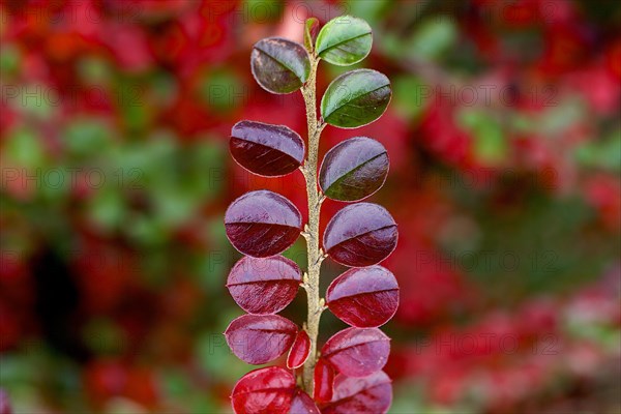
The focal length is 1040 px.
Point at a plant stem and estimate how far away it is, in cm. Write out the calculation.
Location: (312, 224)
Endpoints: (312, 56), (312, 394)
Apparent span = 394 - 56 = 338 px
Physical span ≈ 4.4 cm
Depth = focal length * physical span / apparent span = 1040 * 4.4 / 338 = 13.5 cm
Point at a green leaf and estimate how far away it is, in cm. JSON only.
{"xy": [356, 98], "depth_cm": 13.6}
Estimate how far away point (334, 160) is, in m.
0.139
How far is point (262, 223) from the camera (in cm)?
13.8
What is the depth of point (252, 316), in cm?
14.5
